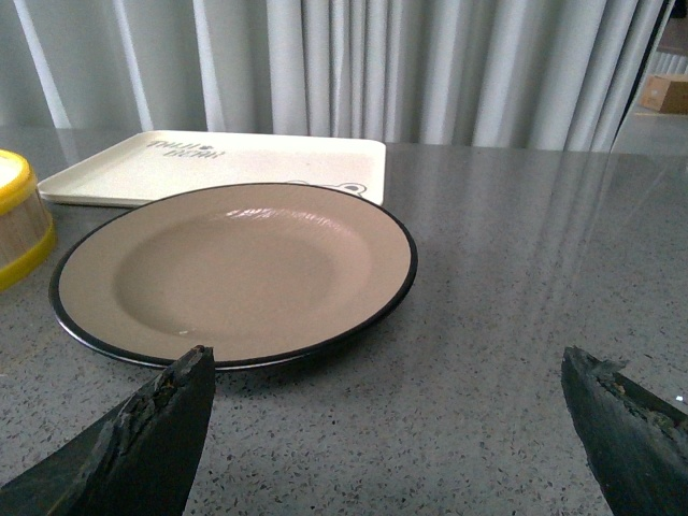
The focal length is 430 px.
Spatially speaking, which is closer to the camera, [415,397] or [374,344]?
[415,397]

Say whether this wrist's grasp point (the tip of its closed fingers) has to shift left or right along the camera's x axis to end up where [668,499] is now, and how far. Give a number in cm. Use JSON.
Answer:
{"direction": "right", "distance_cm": 4.6}

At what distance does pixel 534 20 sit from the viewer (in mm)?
606

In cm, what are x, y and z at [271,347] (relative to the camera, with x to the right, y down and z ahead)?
(-3.5, 4.1, 20.6)

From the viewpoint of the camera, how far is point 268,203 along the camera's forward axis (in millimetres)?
363

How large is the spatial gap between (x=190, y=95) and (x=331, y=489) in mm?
703

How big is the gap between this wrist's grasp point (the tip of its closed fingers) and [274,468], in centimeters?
12.8

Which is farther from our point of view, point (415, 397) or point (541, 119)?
point (541, 119)

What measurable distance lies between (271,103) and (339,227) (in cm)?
45.7

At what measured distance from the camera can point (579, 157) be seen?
653 mm

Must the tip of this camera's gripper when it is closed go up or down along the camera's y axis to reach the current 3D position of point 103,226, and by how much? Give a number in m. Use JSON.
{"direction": "up", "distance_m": 0.049}

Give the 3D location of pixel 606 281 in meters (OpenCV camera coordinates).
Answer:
(0.214, 0.015, 0.347)

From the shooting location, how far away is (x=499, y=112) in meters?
0.67

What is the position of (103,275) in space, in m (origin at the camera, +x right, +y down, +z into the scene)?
(-0.148, 0.008, 0.262)

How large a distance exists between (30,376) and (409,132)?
0.62 m

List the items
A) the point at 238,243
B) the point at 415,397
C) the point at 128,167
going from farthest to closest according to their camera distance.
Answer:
the point at 128,167
the point at 238,243
the point at 415,397

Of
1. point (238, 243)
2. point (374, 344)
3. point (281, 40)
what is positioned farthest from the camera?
point (281, 40)

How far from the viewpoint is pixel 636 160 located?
0.64 metres

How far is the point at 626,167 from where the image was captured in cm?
60.9

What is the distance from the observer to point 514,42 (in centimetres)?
60.9

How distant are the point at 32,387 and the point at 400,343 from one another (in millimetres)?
215

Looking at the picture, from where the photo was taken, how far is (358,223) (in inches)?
12.94

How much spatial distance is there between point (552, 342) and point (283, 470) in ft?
0.62

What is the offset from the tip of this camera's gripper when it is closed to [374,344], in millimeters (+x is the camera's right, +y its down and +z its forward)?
(11, 29, 173)

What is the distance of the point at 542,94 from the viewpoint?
2.229 ft

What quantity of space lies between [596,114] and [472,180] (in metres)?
0.27

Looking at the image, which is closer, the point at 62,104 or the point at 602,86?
the point at 602,86
